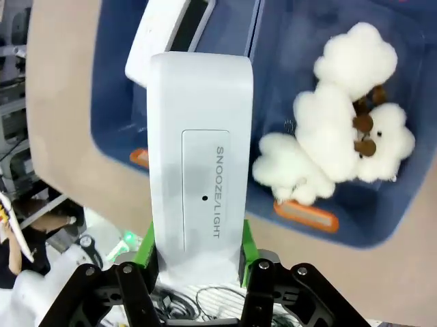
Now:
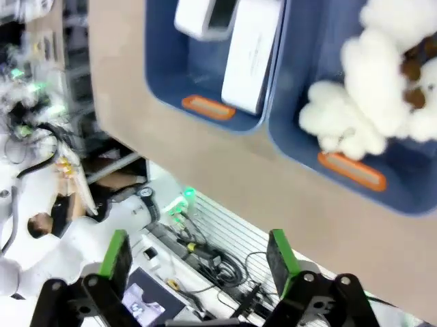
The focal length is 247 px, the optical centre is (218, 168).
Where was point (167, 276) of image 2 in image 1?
[117, 320]
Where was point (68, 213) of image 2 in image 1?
[6, 261]
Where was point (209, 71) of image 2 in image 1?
hidden
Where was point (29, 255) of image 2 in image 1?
out of view
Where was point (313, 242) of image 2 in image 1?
hidden
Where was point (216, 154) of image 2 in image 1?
hidden
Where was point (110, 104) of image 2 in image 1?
[45, 150]
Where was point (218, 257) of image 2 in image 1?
[167, 297]
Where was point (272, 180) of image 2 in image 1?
hidden
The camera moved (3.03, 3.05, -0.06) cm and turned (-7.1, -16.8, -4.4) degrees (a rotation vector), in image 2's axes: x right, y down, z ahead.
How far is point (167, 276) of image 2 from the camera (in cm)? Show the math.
Same point in image 1: (117, 320)
Lens distortion: too large to triangulate
Depth by eye ≈ 116.6 cm
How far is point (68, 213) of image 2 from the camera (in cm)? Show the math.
Same point in image 1: (6, 261)
Lens distortion: too large to triangulate
Depth by eye ≈ 192.8 cm
